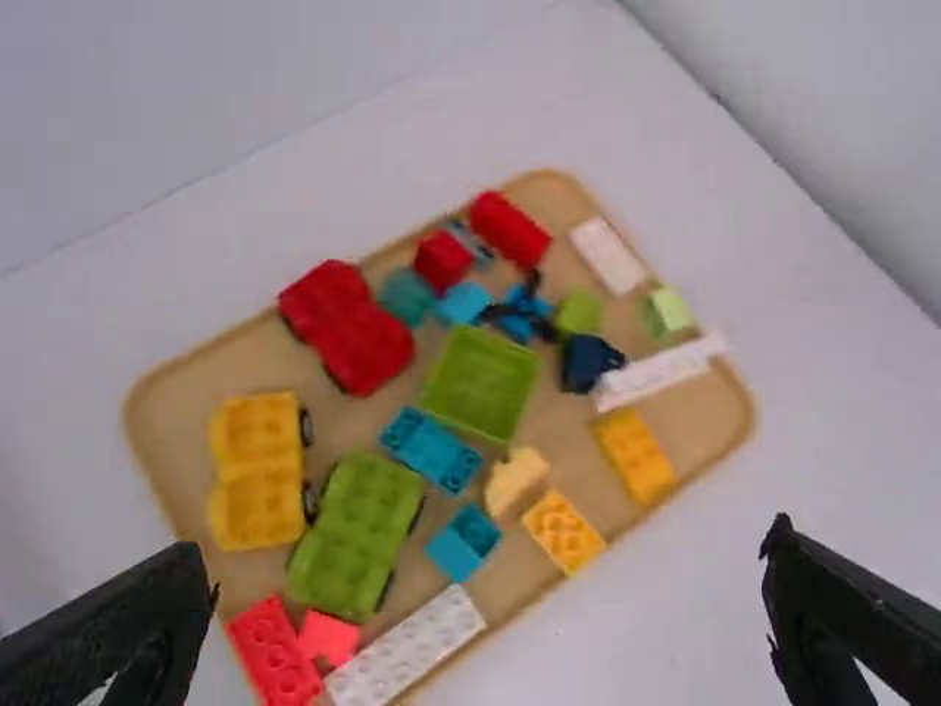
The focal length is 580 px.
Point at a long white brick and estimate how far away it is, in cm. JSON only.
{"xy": [408, 646], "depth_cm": 34.2}
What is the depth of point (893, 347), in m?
0.456
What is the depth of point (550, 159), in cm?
48.7
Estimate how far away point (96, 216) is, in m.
0.419
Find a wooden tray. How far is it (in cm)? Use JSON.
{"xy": [169, 374], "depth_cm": 39.2}
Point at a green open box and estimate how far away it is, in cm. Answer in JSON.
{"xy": [481, 383], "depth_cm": 38.7}
